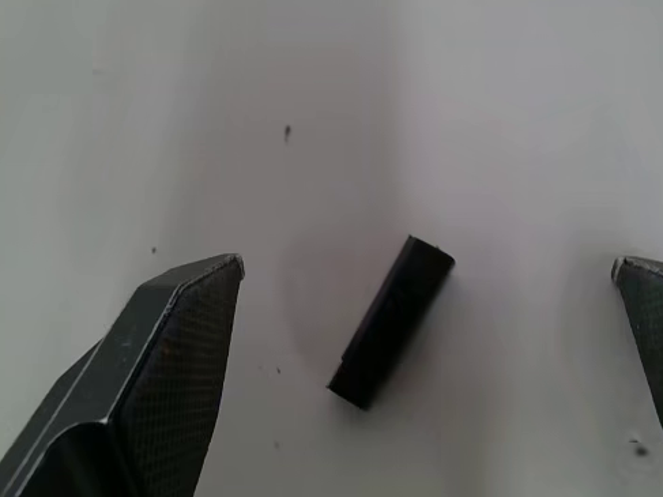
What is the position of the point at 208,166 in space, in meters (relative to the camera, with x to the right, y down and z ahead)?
(-0.028, -0.018, 0.122)

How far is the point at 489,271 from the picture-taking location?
0.11 metres

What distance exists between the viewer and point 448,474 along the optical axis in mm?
100

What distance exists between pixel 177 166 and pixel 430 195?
57 mm

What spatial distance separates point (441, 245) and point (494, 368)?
0.087ft

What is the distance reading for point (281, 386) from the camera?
4.16 inches

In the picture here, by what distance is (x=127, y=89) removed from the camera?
0.13 m

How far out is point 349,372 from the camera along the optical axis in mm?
104

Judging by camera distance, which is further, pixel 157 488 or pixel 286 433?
pixel 286 433

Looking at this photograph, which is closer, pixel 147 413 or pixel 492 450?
pixel 147 413

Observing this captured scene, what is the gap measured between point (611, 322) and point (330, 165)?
6.6 cm

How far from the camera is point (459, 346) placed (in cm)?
10.5

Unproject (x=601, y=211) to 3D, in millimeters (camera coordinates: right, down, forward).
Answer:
(56, -8, 110)

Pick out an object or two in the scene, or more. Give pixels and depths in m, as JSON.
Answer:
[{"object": "cap", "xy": [391, 323], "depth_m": 0.106}]

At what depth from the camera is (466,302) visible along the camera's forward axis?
0.352 ft

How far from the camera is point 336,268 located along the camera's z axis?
0.11 metres

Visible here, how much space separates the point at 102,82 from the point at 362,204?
7.1 cm
